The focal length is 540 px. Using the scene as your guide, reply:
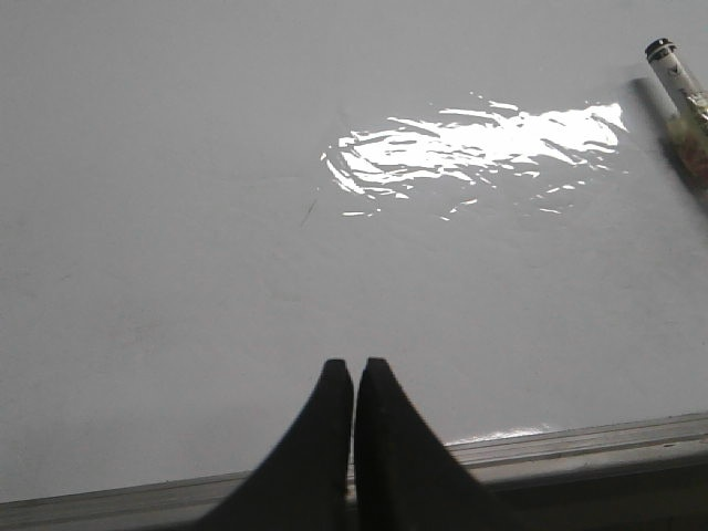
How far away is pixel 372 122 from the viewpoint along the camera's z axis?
1.033 feet

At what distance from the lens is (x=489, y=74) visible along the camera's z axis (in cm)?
32.6

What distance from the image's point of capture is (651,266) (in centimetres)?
28.5

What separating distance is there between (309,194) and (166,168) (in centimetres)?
8.0

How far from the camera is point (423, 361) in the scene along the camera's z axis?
0.27 metres

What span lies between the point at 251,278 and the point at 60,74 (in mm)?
172

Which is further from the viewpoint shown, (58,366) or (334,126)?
(334,126)

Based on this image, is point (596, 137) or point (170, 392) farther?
point (596, 137)

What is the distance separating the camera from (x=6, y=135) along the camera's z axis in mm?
309

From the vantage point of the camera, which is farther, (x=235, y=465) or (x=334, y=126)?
(x=334, y=126)

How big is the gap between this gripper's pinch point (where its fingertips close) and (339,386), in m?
0.02

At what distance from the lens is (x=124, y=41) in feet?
1.09

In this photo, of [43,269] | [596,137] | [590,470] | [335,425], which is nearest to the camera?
[335,425]

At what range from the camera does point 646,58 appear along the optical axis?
0.33 meters

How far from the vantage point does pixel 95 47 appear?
1.082 feet

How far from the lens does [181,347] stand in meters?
0.27

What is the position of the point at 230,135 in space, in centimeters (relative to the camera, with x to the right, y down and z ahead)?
(-7.0, -6.1, 31.0)

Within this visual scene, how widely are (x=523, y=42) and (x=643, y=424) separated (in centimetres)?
22.3

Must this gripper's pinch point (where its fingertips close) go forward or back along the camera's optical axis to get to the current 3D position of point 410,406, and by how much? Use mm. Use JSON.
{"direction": "back", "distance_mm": 24}

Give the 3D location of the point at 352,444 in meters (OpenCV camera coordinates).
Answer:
(0.000, 0.039, 0.106)

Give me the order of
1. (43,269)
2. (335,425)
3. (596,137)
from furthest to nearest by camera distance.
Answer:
(596,137) → (43,269) → (335,425)

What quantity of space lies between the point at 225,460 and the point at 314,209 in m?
0.13

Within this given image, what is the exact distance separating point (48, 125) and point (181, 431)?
0.617ft

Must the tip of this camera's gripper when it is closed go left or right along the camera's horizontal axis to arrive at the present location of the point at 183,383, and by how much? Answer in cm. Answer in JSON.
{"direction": "left", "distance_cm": 8.3}

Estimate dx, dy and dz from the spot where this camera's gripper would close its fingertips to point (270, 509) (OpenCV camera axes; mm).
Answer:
(-9, -2, -53)

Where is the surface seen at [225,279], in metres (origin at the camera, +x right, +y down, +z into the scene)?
(-0.067, 0.019, 0.282)

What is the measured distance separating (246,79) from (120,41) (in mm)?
81
